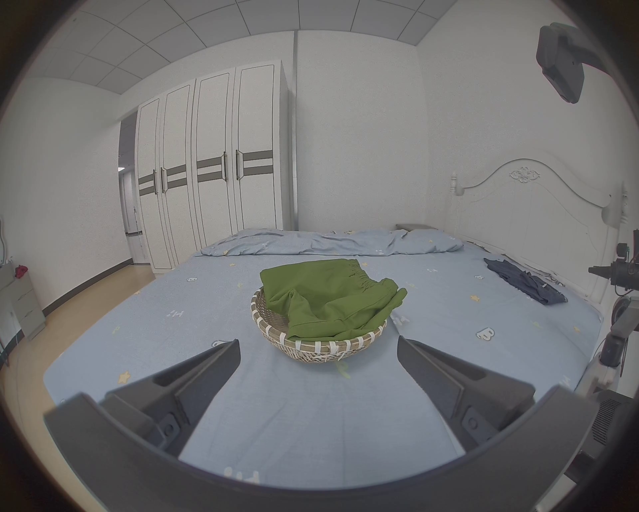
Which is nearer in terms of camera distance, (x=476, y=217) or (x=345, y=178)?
(x=476, y=217)

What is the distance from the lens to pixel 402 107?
4.842 feet

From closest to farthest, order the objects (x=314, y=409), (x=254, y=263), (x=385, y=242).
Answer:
(x=314, y=409), (x=254, y=263), (x=385, y=242)

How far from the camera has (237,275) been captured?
0.67m

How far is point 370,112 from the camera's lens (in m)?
1.51

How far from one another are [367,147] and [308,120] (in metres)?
0.70

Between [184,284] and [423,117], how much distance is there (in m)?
2.66

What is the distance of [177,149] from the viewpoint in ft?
3.64

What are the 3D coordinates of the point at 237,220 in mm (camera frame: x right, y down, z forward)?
(-694, -305, 1362)

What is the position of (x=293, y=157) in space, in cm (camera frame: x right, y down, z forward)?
(-27.4, -103.7, 165.2)

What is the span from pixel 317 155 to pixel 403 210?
1.16m

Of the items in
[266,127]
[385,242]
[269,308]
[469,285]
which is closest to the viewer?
[269,308]

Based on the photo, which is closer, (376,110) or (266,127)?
(266,127)

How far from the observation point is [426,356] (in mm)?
66

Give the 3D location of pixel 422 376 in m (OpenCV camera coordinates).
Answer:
(0.050, 0.058, 0.066)

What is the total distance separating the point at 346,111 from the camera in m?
1.51

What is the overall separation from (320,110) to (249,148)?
3.150 ft

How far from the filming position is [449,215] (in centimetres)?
137.9

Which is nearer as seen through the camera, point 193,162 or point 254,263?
point 254,263

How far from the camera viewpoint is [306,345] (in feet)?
0.76

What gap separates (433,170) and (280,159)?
165.7cm

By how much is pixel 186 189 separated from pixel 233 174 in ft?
1.62

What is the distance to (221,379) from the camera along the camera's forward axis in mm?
67
